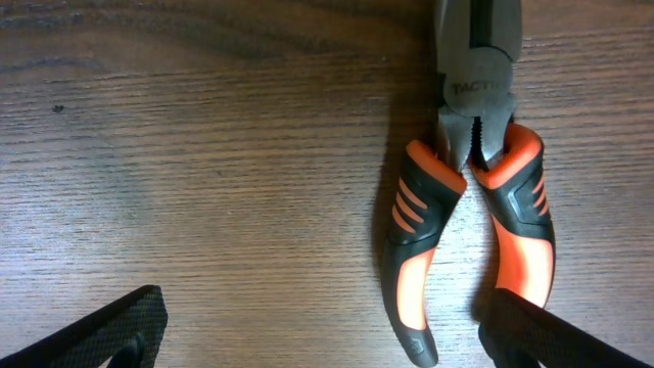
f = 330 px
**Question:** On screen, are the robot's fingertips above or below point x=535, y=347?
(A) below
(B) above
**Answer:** B

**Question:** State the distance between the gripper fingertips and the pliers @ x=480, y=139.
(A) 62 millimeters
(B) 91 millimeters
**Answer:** A

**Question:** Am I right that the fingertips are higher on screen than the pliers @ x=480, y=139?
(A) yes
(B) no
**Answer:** B

